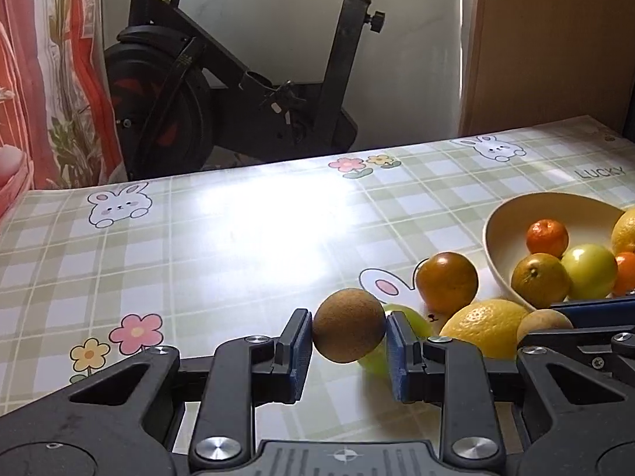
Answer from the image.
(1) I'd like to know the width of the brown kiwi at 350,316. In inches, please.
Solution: 1.0 in, roughly.
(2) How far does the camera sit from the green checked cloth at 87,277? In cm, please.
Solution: Close to 31.6 cm.
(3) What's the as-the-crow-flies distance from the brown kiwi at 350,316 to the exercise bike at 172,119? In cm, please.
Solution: Straight line: 114.4 cm.
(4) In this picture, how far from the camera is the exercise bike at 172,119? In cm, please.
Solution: That's 113.1 cm.
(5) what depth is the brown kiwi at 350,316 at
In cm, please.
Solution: Depth: 14.1 cm.
